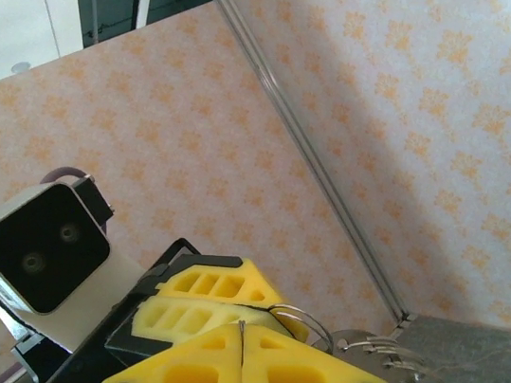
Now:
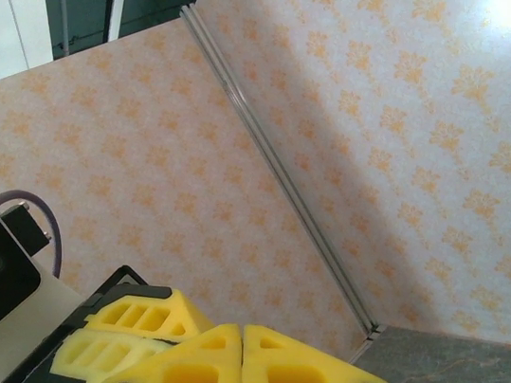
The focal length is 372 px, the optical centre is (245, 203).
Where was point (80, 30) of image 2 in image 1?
[108, 19]
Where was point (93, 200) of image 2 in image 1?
[128, 184]
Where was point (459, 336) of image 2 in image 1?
[495, 326]
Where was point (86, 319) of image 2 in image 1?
[157, 287]
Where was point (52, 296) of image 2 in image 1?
[119, 266]
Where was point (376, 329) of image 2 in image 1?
[407, 317]
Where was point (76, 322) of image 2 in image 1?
[146, 290]
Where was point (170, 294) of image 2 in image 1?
[240, 263]
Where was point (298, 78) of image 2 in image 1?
[333, 60]
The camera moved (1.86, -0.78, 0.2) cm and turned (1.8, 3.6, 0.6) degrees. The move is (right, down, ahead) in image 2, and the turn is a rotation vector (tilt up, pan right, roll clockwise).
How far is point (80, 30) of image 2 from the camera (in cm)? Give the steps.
Match in image 1: (108, 19)
Lens distortion: small
Corrected for the turn = (108, 19) rotated by (-1.8, -3.6, -0.6) degrees = (81, 30)
Disparity in x = 81 − 80 = 1 px, too small to triangulate
Depth by eye ≈ 286.7 cm
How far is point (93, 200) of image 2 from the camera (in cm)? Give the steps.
Match in image 1: (128, 184)
Lens distortion: small
Corrected for the turn = (128, 184) rotated by (-1.8, -3.6, -0.6) degrees = (102, 197)
Disparity in x = 102 − 93 = 9 px, too small to triangulate
Depth by eye ≈ 77.0 cm
